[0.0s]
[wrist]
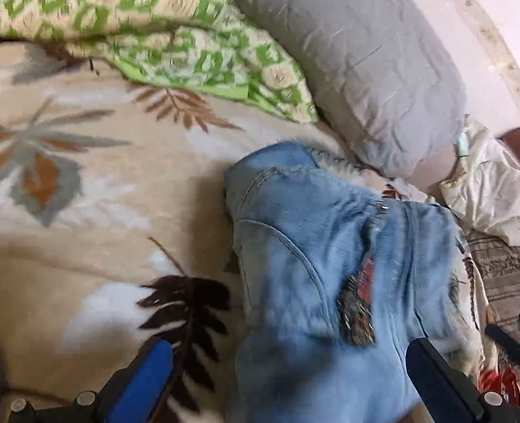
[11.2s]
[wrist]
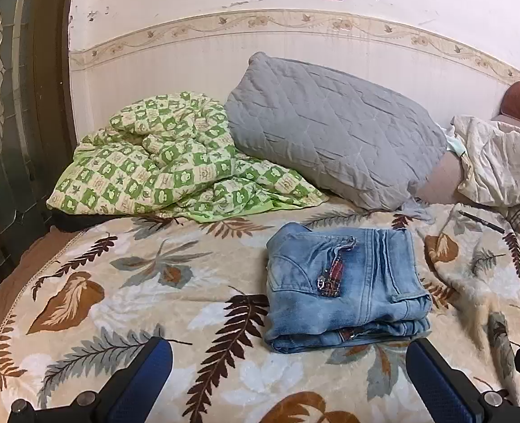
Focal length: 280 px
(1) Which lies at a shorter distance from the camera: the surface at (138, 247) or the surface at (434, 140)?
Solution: surface at (138, 247)
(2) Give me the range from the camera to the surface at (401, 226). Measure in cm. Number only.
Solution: 57.5
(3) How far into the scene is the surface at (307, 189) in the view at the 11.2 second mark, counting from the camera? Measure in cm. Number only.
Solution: 66.1
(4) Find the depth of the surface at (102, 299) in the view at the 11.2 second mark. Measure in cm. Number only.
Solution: 35.5
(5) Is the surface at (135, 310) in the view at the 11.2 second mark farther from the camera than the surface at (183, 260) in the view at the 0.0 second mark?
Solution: yep
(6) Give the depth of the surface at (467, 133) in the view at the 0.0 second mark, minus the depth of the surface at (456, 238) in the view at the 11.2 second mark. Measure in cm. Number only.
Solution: 12.6
